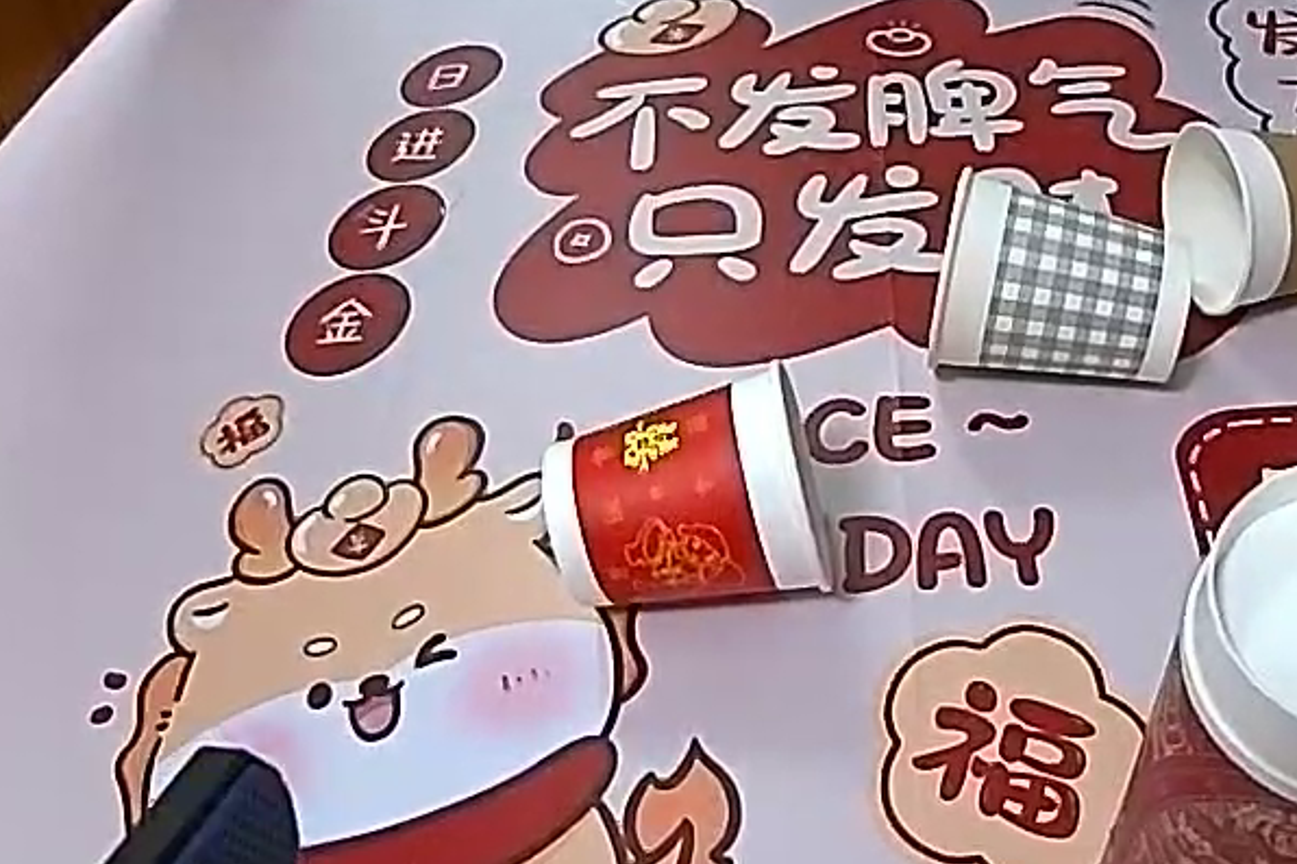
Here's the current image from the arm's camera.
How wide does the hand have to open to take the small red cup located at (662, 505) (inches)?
around 3.2 in
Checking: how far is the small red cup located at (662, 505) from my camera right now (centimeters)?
around 39.0 cm
